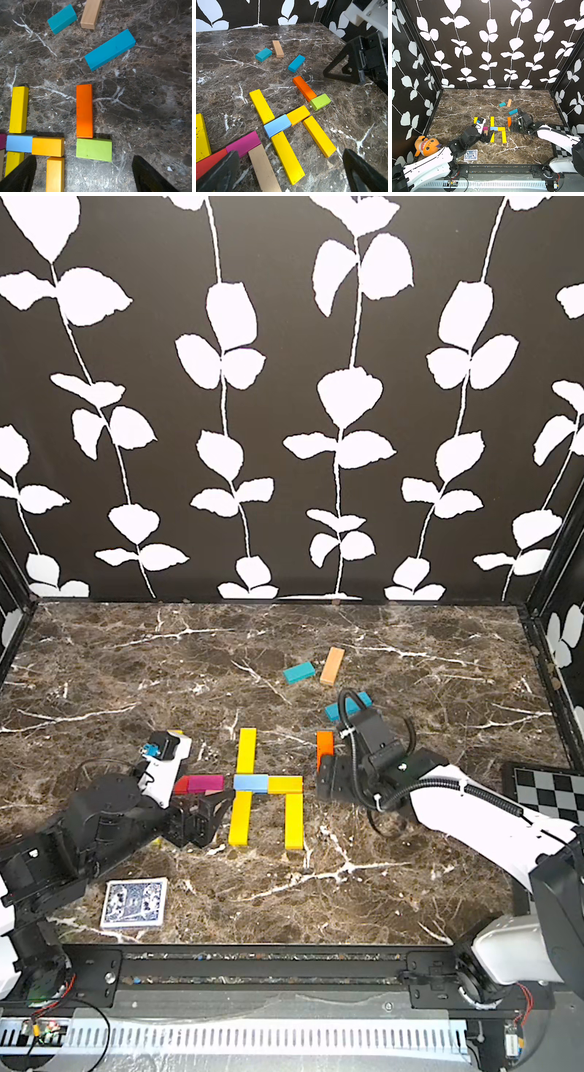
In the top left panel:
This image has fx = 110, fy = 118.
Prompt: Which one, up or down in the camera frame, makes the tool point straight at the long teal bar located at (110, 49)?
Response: up

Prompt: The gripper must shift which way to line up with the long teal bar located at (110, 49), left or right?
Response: right

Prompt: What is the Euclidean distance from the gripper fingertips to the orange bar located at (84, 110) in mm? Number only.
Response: 103

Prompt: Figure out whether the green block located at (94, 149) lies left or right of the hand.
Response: right

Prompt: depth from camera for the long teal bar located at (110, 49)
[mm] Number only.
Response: 198

